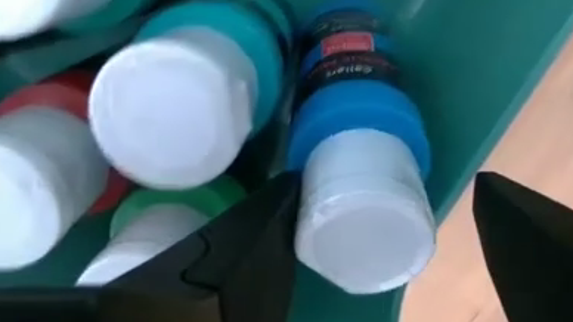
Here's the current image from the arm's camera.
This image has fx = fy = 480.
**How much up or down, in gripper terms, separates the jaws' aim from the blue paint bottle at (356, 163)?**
Up by 1.7cm.

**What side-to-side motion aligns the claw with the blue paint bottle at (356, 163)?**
Left by 0.8cm.

